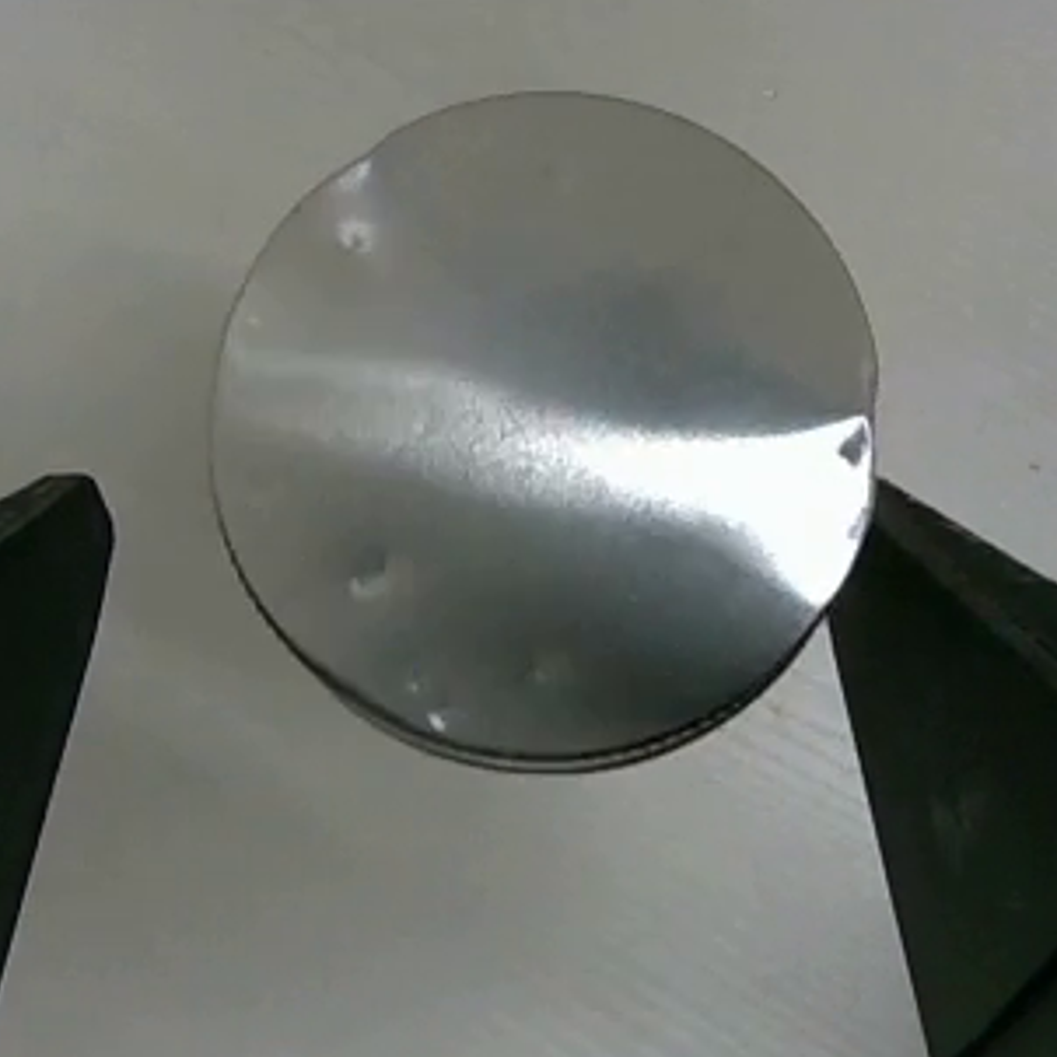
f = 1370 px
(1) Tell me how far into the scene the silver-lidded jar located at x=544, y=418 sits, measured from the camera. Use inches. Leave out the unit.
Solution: 4.7
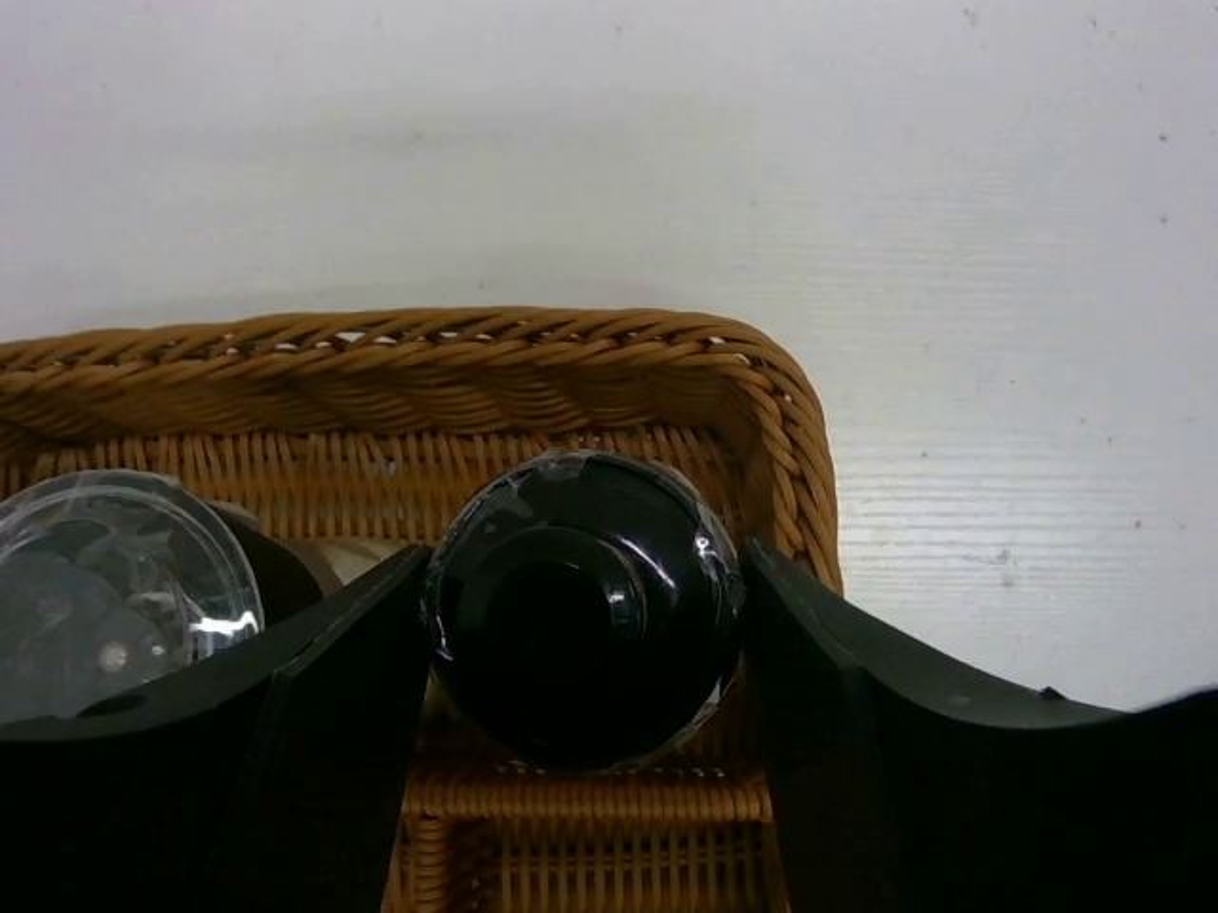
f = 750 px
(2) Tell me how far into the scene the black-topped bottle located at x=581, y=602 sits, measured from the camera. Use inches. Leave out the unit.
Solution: 4.5
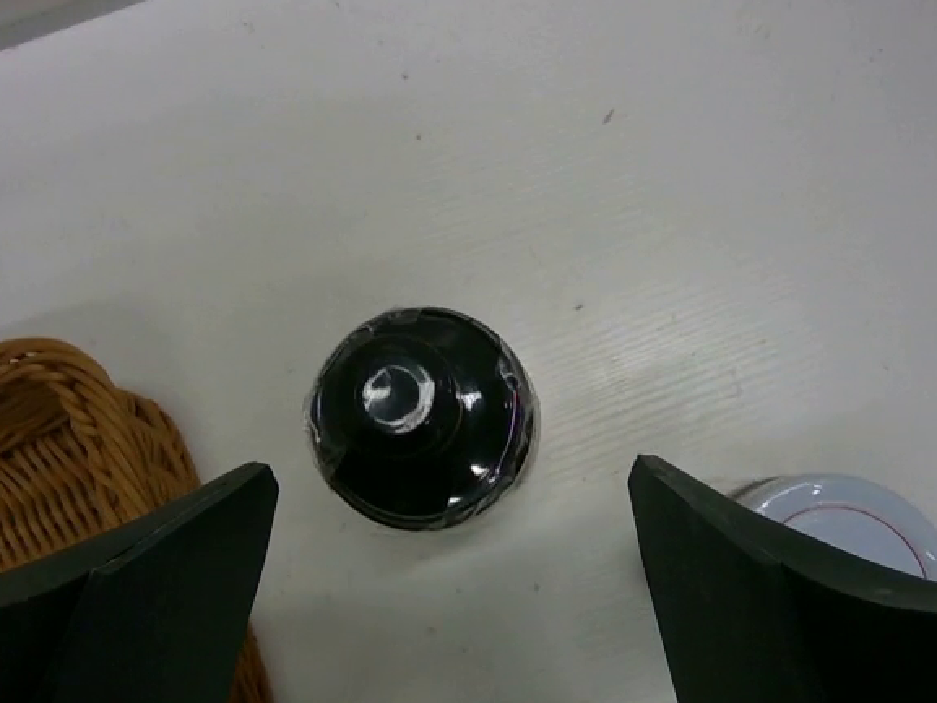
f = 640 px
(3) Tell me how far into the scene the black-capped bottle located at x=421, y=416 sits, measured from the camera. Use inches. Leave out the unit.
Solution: 5.4
